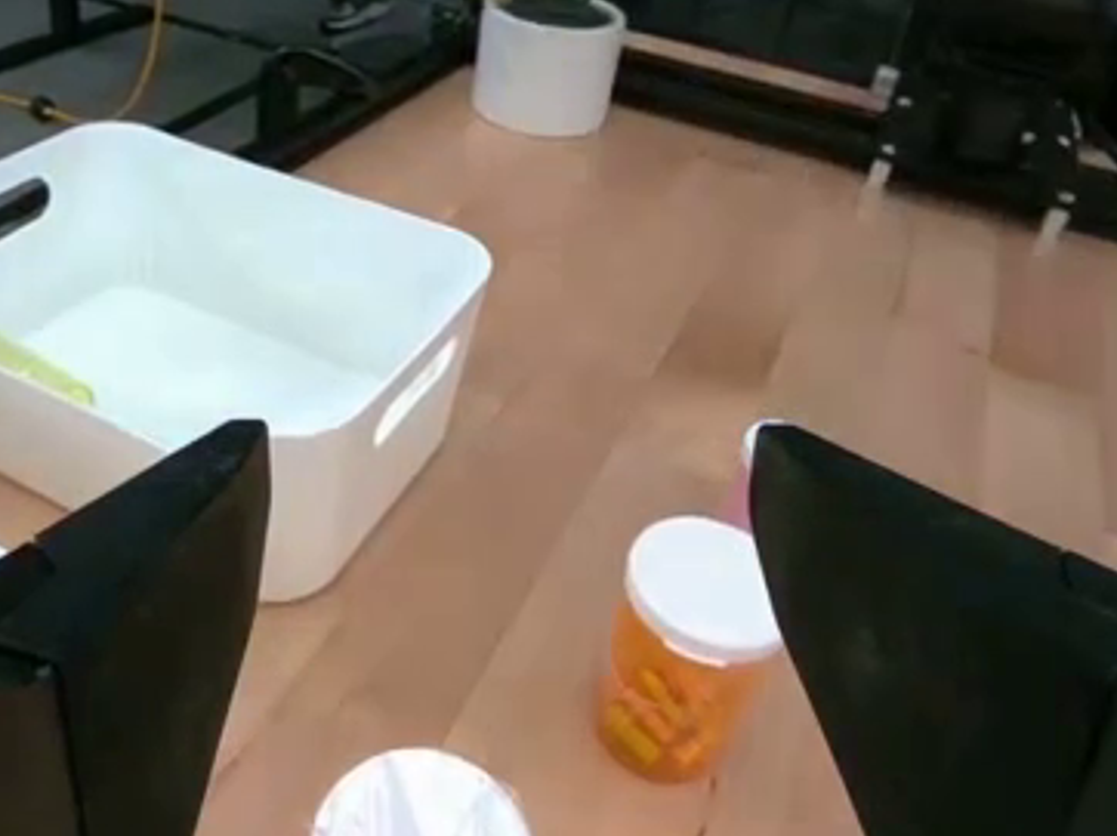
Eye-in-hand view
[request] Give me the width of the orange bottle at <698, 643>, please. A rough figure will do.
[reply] Approximately 41 mm.
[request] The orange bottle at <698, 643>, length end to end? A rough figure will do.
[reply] About 76 mm.
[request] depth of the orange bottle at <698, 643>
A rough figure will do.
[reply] It's 248 mm away.
